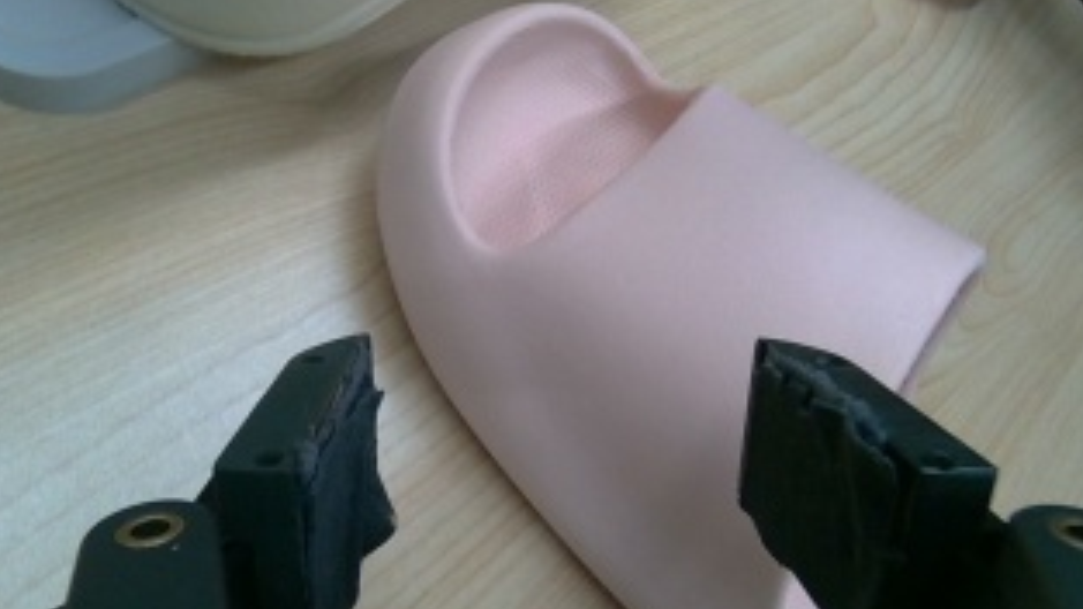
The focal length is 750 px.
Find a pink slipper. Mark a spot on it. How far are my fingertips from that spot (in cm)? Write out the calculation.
Where the fingertips would meet: pixel (555, 397), depth ≈ 11.2 cm
Pink slipper: pixel (624, 230), depth ≈ 16.0 cm
Forward = object depth - fingertip depth = 16.0 - 11.2 = 4.8 cm
Right of the fingertips ≈ 1.9 cm
Down from the fingertips ≈ -3.5 cm
Total distance = sqrt(forward^2 + right^2 + down^2) = sqrt(4.8^2 + 1.9^2 + (-3.5)^2) = 6.2 cm
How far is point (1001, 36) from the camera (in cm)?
38.9
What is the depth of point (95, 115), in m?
0.179
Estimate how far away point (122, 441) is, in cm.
15.6
